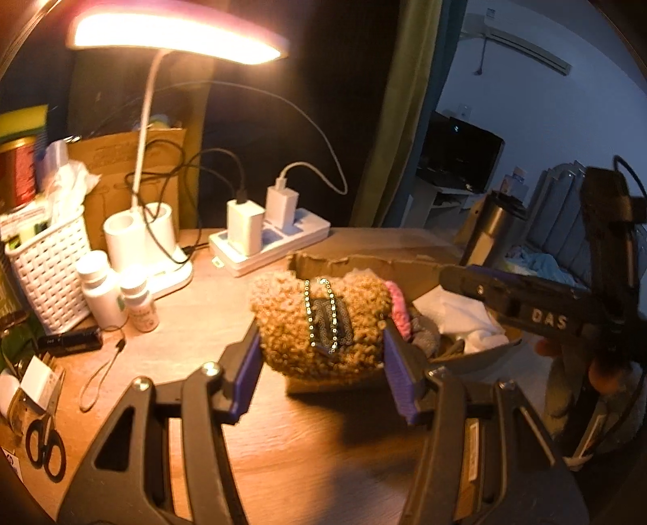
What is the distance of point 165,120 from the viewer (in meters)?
0.249

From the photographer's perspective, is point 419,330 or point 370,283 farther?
point 419,330

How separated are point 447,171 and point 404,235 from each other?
1416 mm

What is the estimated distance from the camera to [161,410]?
0.200 feet

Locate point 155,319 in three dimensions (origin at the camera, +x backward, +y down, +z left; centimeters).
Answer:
(-20.5, 5.9, 16.7)

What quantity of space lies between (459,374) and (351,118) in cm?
88.0

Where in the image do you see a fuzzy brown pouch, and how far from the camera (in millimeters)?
[282, 323], 99 millimeters

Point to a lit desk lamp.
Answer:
(161, 36)

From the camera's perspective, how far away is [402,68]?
63.9 cm

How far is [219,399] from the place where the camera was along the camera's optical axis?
0.221 feet

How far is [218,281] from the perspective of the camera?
28.6 centimetres

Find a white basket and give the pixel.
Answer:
[48, 266]

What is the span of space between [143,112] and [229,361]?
25.0cm

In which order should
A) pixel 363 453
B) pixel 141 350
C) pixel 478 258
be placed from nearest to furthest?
pixel 363 453 < pixel 141 350 < pixel 478 258

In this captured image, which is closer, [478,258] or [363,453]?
[363,453]

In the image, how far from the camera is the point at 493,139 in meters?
1.260

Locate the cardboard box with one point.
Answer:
(364, 265)

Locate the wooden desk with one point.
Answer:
(282, 444)

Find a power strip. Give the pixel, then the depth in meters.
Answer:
(275, 242), 0.334 meters

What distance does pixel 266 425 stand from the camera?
16.5cm

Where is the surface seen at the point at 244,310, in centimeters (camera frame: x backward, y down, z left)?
(-26.0, 5.5, 8.5)

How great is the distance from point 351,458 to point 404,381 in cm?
13.9

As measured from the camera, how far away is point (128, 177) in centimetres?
21.2
